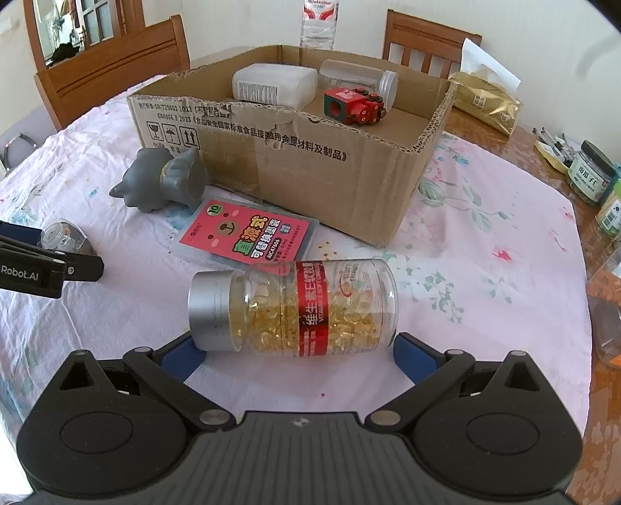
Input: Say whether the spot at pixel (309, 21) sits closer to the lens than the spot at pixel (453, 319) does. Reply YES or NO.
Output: NO
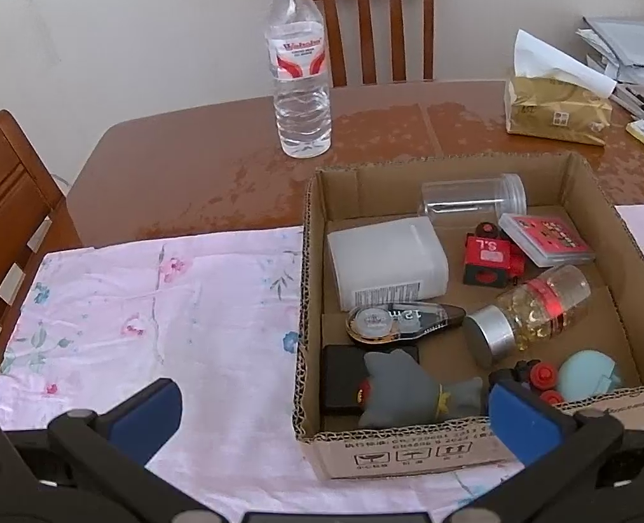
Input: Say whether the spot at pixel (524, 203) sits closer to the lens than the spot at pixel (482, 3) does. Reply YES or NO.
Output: YES
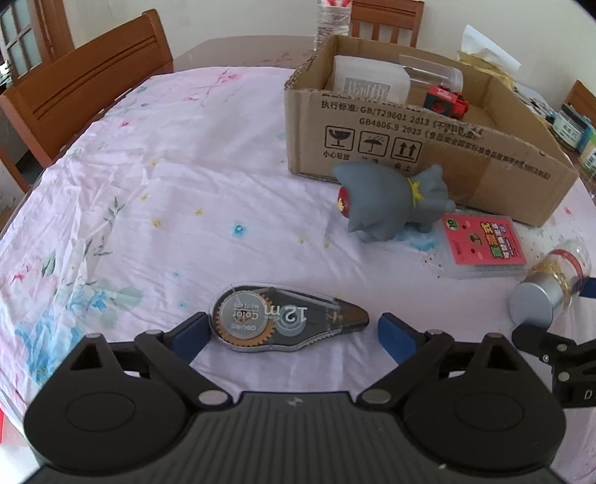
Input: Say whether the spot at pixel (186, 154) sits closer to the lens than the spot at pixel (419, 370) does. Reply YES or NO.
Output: NO
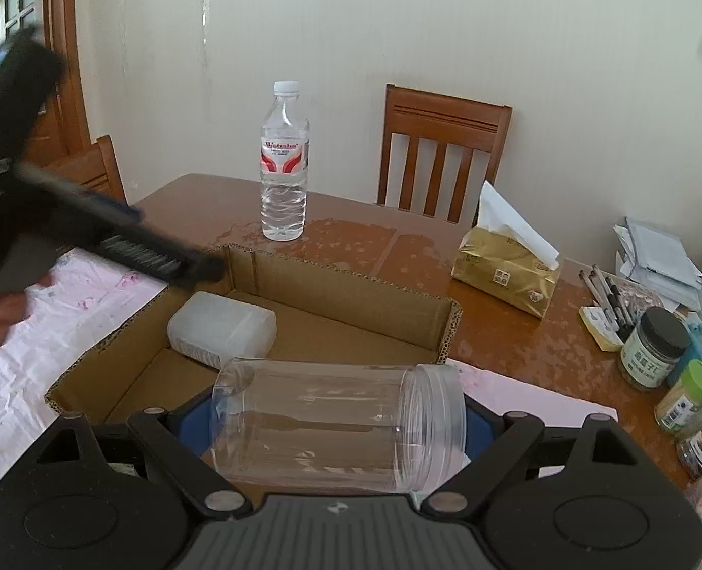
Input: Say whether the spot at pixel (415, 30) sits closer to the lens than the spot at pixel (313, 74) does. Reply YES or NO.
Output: YES
